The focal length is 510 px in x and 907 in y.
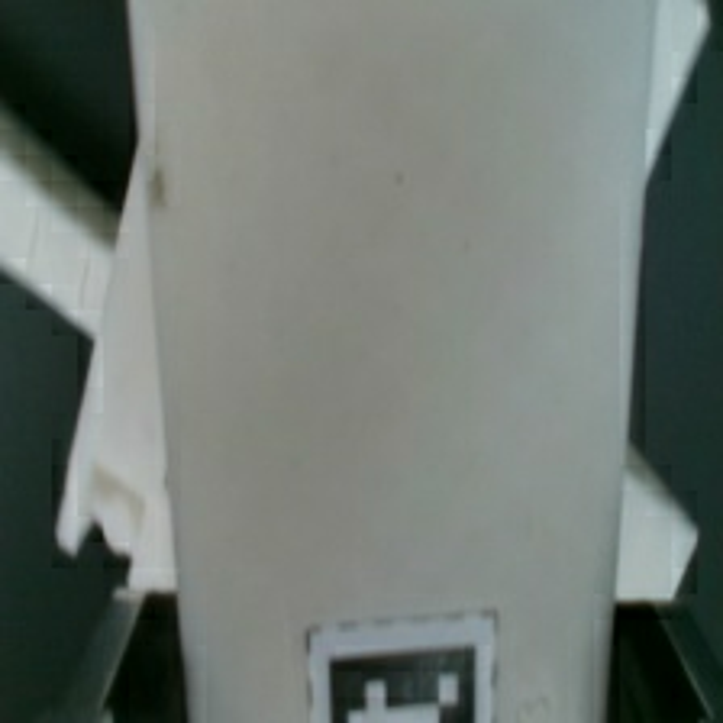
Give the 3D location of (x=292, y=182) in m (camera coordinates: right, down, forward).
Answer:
(-0.009, -0.012, 0.064)

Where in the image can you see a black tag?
(408, 676)

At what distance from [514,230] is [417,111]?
15 millimetres

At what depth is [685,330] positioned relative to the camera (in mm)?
241

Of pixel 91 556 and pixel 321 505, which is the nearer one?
pixel 321 505

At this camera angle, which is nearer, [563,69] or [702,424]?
[563,69]

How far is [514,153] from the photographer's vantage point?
6.5 centimetres

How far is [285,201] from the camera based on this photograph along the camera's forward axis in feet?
0.212

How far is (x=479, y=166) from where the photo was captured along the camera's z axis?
0.213 feet

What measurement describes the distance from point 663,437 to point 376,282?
0.764 ft

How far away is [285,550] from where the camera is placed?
0.232ft

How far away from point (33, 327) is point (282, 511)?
0.207m

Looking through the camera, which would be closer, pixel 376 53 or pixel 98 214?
pixel 376 53

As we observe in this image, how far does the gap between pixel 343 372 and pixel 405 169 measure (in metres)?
0.017

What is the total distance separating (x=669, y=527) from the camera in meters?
0.107

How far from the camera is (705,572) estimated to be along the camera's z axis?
26.1cm

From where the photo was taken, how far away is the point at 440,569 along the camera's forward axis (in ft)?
0.236

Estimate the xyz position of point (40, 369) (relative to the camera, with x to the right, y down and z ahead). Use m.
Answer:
(-0.146, 0.003, 0.230)
